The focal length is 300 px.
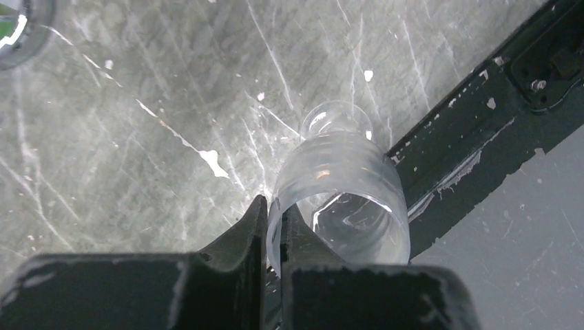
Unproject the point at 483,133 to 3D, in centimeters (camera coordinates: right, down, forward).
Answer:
(20.3, -3.6, 31.1)

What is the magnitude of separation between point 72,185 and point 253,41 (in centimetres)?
23.2

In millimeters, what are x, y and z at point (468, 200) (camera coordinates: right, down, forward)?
(198, 37, 329)

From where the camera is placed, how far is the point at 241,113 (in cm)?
29.1

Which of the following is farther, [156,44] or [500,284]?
[500,284]

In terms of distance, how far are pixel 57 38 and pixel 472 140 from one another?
0.413m

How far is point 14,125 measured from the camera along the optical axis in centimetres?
28.0

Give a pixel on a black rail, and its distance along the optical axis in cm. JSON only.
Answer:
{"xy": [482, 117], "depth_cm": 30.6}

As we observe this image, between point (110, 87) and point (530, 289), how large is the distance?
0.533 metres

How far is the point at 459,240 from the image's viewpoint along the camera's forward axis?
0.343m

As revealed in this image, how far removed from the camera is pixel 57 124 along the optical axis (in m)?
0.282

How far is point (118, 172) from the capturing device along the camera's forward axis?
0.299 m

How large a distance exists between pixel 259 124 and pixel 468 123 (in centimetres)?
21.7

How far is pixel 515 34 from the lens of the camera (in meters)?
0.286

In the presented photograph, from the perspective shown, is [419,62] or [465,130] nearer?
[419,62]

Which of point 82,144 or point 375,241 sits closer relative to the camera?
point 375,241

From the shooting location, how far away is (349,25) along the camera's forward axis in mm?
275

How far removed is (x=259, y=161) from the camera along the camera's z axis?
1.001 feet
